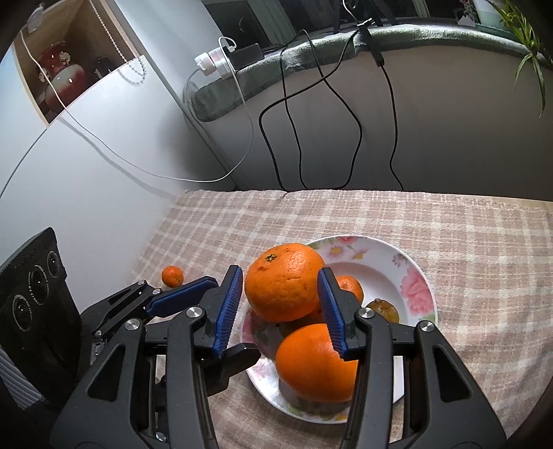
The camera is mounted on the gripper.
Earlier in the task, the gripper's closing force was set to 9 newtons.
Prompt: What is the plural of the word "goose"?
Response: Geese

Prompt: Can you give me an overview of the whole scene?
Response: A black gripper with blue-tipped fingers is positioned over a flower-patterned plate holding orange fruit and a small brownish item. The plate sits on a beige checked surface, with one small orange fruit lying off to the left. Behind it are a plain pale wall, hanging black and white cables, and a shelf with a red vase in the upper left corner.

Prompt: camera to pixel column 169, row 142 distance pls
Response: ~48.7 centimetres

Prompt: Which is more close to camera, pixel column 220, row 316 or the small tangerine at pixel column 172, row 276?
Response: pixel column 220, row 316

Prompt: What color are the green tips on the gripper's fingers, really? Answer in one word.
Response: Blue

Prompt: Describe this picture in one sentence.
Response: A black robotic gripper with blue fingertips reaches over a floral plate of orange fruit on a table with a checked covering.

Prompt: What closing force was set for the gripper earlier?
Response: 9 newtons

